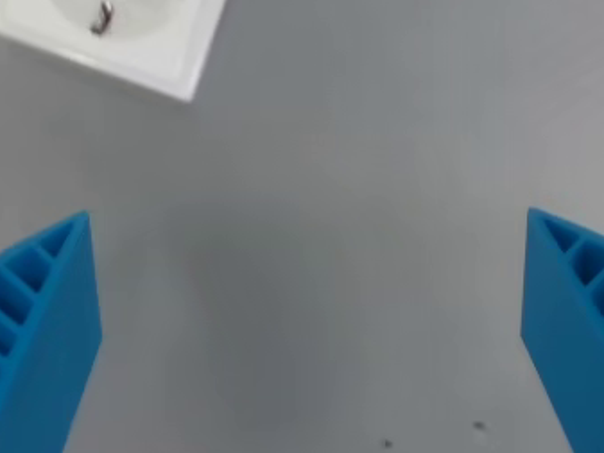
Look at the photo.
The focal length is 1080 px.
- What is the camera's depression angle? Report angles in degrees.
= 65
